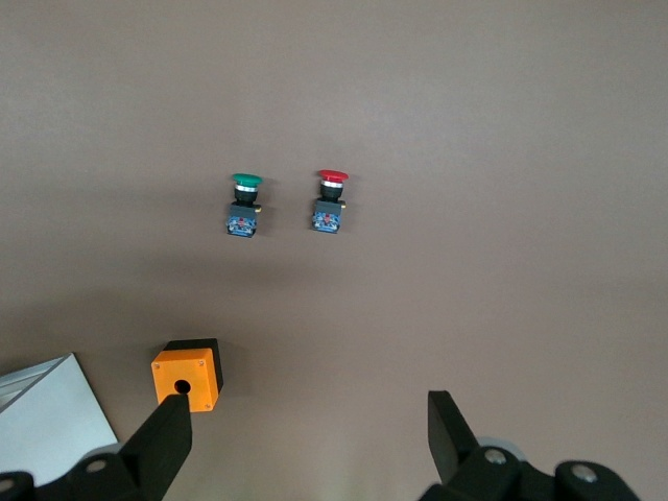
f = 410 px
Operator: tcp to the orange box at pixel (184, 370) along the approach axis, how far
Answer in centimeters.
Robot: 35.3 centimeters
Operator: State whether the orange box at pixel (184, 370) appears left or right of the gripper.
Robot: left
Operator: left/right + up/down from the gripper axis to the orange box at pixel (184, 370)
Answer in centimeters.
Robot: left: 18.6 centimeters; down: 13.7 centimeters
